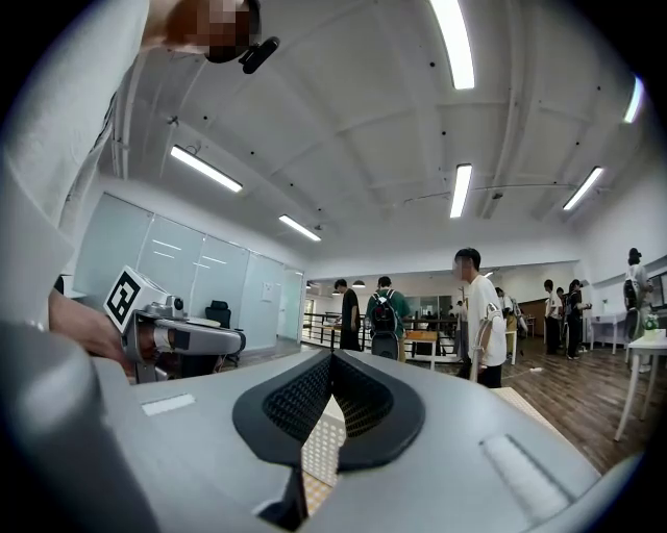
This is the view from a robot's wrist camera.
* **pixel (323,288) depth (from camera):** 6.33 m
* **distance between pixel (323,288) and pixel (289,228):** 2.93 m
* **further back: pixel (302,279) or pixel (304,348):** Pixel (302,279)
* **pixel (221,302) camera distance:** 2.52 m
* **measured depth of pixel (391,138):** 1.98 m
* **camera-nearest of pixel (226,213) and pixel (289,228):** Pixel (226,213)
